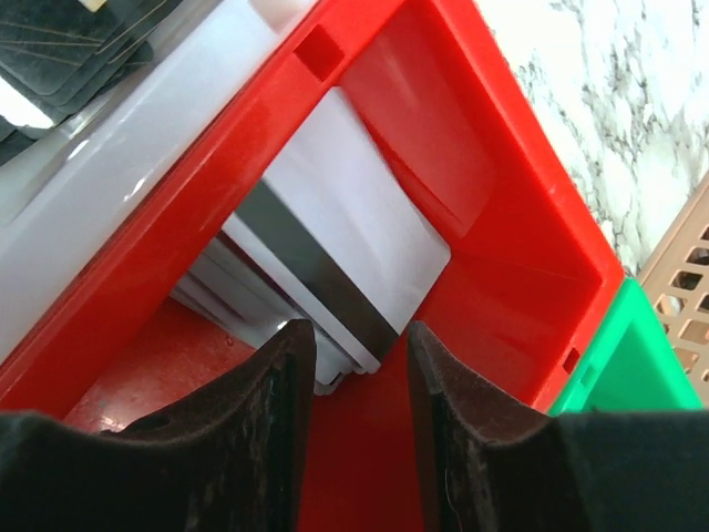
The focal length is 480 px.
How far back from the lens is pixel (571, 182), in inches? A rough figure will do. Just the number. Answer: 5
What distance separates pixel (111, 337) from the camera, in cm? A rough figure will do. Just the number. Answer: 7
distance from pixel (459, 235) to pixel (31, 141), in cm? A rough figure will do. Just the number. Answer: 13
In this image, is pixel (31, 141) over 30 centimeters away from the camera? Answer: no
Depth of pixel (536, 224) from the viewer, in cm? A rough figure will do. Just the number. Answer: 14
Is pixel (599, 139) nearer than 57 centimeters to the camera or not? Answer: yes
